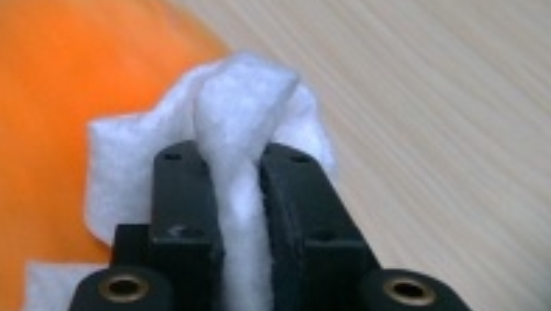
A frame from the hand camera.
Question: Tell me how far into the scene the folded white wipe near column 227, row 110 sits, measured from the camera.
Answer: 9.7 cm

Question: If I'm looking through this camera, how far away is point column 275, row 79?
Answer: 10.8 cm

Question: Compute the depth of point column 255, row 110 in camera coordinates.
Answer: 9.9 cm

Question: Which of these is closer to the viewer: point column 381, row 231 or point column 283, row 253?
Answer: point column 283, row 253

Question: how much further is point column 172, row 40 than point column 96, row 163 from the cam
Answer: 2.7 cm

Question: Where along the depth axis is point column 180, row 49, counting from the camera?
Answer: 12.5 cm

